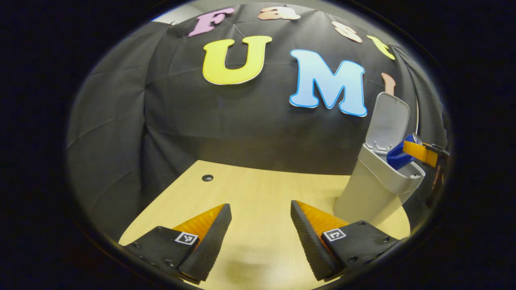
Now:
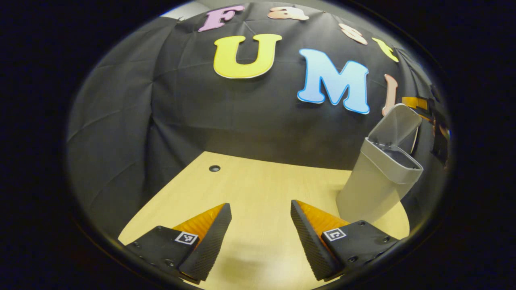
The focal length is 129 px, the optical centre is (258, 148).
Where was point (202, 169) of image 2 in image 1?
[195, 179]
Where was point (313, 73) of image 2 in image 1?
[305, 75]
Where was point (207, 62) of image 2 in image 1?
[197, 68]
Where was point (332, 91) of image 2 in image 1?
[326, 94]
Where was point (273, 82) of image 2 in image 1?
[264, 87]
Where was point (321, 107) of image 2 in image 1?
[316, 112]
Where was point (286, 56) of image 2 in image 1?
[277, 58]
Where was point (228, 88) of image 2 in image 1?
[218, 95]
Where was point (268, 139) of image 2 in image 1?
[261, 146]
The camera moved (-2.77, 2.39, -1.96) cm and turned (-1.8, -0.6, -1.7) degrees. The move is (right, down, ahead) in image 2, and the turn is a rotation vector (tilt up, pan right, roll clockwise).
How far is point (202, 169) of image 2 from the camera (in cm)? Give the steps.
Match in image 1: (195, 179)
Lens distortion: too large to triangulate
Depth ≈ 60.4 cm
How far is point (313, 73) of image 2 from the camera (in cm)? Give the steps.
Match in image 1: (305, 75)
Lens distortion: too large to triangulate
Depth ≈ 44.3 cm
